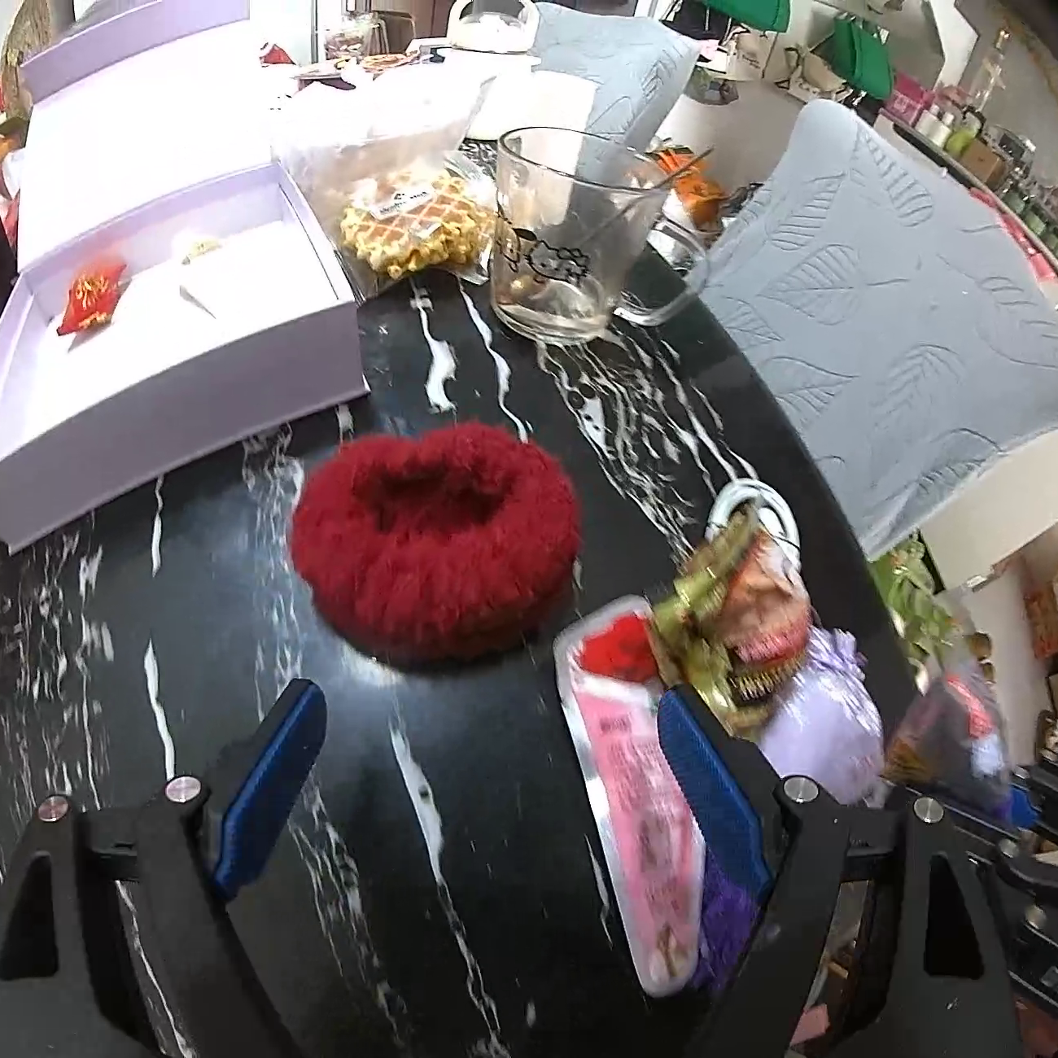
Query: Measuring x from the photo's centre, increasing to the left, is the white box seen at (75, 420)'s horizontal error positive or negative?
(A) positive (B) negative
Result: A
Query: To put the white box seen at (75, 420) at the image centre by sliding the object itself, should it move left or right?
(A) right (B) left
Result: A
